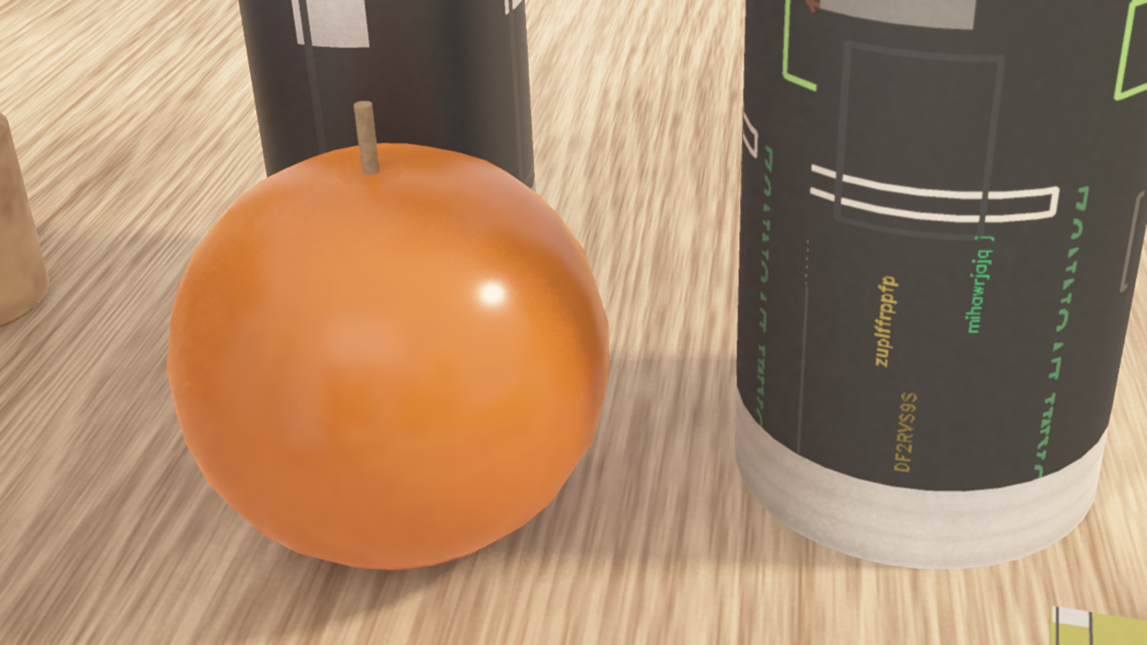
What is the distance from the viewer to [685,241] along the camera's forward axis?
314 mm

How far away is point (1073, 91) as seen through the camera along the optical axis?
180 mm

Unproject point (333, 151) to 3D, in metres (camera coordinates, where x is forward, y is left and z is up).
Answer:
(0.215, 0.036, 0.026)

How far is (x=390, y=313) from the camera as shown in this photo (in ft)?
0.62

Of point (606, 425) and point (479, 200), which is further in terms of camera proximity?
point (606, 425)

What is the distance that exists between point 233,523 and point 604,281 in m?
0.10

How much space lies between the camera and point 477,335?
191 millimetres

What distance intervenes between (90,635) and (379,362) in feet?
0.22

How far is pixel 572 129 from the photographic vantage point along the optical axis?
36.9cm

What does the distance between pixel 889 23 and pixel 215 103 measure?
0.26 m

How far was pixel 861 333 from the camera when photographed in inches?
7.96

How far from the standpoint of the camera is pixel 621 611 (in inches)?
8.41

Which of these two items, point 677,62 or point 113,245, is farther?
point 677,62

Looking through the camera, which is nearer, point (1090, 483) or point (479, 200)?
point (479, 200)

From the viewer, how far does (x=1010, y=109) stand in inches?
7.09

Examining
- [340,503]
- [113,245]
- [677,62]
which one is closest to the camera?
[340,503]

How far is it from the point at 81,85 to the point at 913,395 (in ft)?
0.95

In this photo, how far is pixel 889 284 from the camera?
0.644 ft

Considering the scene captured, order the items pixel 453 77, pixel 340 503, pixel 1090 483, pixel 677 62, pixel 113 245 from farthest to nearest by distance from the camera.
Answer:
pixel 677 62 → pixel 113 245 → pixel 453 77 → pixel 1090 483 → pixel 340 503

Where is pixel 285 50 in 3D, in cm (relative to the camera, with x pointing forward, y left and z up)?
(24.5, 4.9, 4.7)

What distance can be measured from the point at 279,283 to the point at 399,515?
0.04 metres

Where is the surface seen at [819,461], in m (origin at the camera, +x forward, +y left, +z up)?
(0.217, -0.037, -0.021)

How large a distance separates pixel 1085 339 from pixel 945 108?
45 mm
